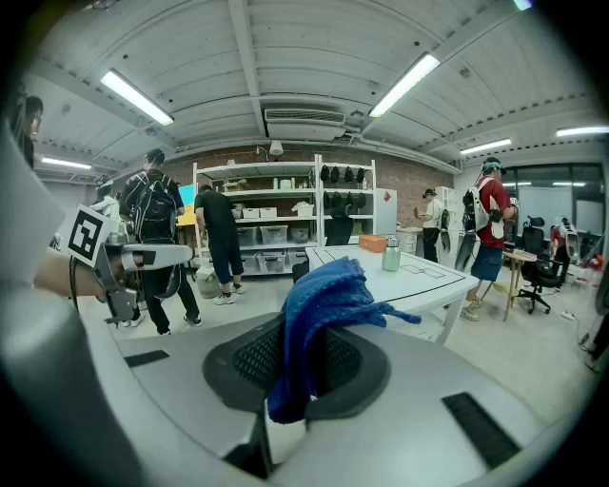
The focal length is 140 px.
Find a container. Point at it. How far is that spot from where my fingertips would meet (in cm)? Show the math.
Where the fingertips would meet: pixel (294, 310), depth ~ 10.7 cm
Container: pixel (273, 236), depth ~ 223.1 cm
Forward = object depth - fingertip depth = 223.1 - 10.7 = 212.4 cm
Right of the fingertips ~ -46.5 cm
Down from the fingertips ~ -15.2 cm
Straight-line distance = sqrt(forward**2 + right**2 + down**2) = sqrt(212.4**2 + (-46.5)**2 + (-15.2)**2) = 218.0 cm
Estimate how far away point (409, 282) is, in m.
0.419
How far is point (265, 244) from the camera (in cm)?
222.5
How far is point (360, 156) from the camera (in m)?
2.842
